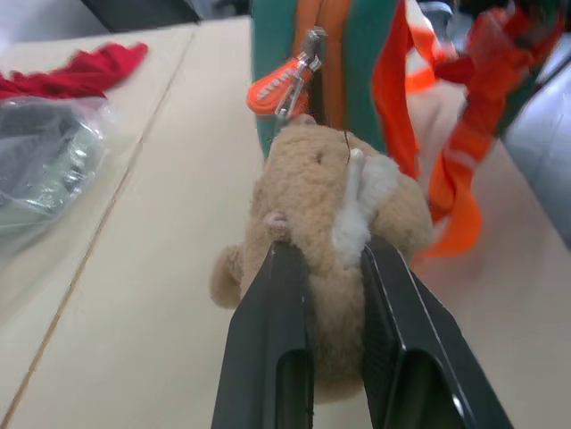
What's the camera depth reading for the spot at [6, 326]?
25.5 cm

The tan plush animal charm near [325, 209] is how far from the camera?
8.7 cm

Who's farther from the camera here, the spot at [558, 248] or the spot at [319, 391]?
The spot at [558, 248]

How far is the spot at [417, 217] from me, looking through this camera?
9.8 cm

Tell me how far into the scene the spot at [169, 56] sits, measured from the camera.
51.2 cm

Check whether the distance from the camera to the spot at [24, 249] exceeds 20 cm.
Yes

